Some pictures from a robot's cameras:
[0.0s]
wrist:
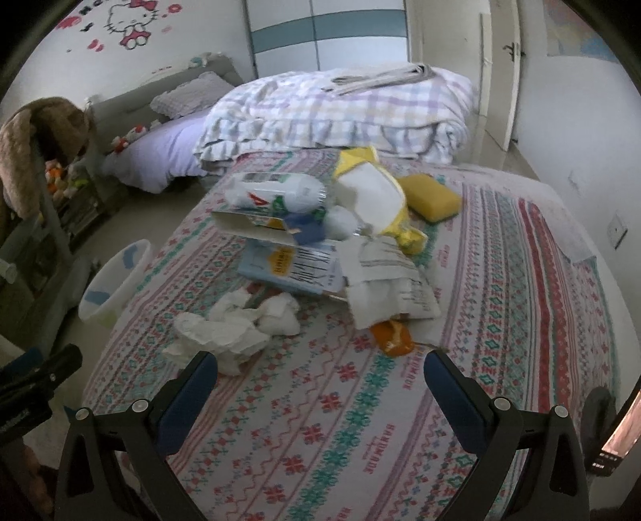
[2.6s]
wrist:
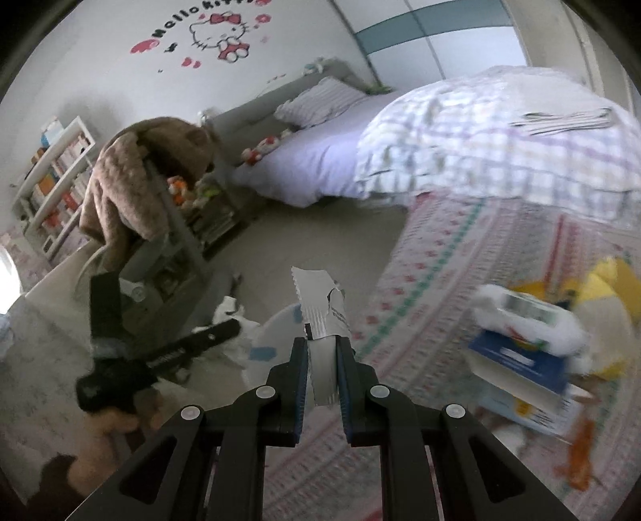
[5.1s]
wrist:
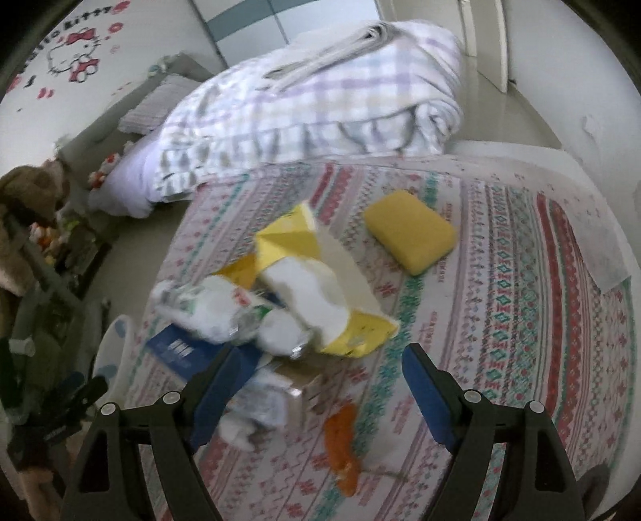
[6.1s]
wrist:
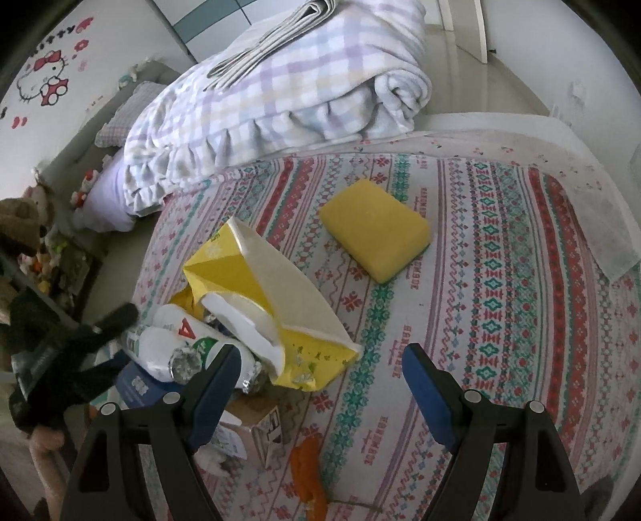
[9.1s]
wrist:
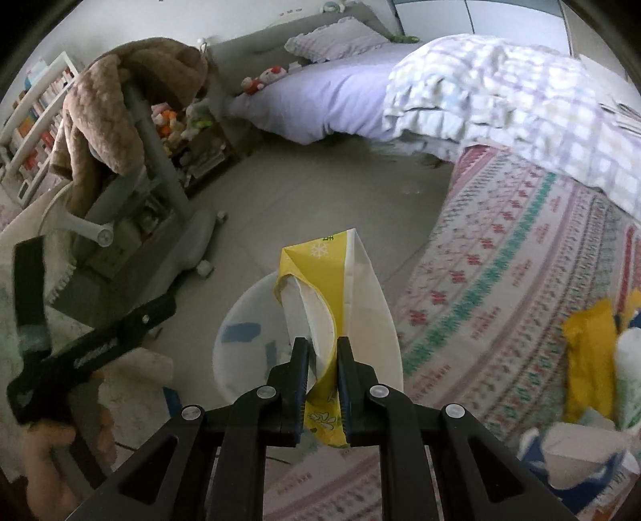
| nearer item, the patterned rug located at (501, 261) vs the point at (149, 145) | The patterned rug located at (501, 261) |
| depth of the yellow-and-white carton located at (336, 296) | 125 millimetres |
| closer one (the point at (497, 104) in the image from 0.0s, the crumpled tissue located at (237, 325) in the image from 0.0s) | The crumpled tissue located at (237, 325) in the image from 0.0s |
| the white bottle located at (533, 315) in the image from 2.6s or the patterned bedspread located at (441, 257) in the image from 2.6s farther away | The patterned bedspread |
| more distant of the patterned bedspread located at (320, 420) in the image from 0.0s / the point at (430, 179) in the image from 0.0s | The point at (430, 179) in the image from 0.0s |
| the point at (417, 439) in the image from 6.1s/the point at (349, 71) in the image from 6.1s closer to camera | The point at (417, 439) in the image from 6.1s |
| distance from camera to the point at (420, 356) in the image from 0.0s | 187 millimetres |
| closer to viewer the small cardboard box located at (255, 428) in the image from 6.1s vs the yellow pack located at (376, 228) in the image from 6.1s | The small cardboard box |
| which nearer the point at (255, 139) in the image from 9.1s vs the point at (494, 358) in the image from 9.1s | The point at (494, 358) in the image from 9.1s |
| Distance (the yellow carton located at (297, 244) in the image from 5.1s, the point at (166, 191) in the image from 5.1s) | 521 millimetres |
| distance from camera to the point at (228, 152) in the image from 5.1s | 354 millimetres |
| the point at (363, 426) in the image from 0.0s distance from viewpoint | 156 millimetres |
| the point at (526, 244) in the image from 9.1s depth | 191 millimetres |
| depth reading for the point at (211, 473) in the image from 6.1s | 166 millimetres |
